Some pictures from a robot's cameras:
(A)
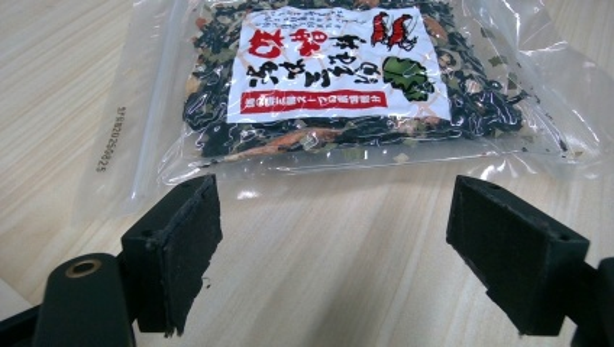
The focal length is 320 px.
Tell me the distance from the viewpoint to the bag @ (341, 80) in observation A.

0.179 metres

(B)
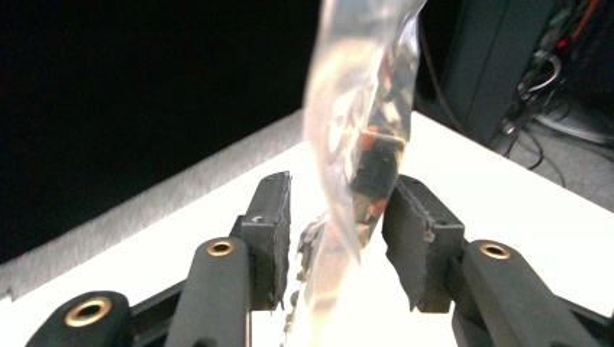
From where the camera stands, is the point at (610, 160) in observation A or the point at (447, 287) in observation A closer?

the point at (447, 287) in observation A

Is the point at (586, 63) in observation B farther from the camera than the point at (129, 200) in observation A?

yes

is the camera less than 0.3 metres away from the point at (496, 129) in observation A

yes

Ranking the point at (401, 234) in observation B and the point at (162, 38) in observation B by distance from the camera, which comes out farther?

the point at (162, 38) in observation B

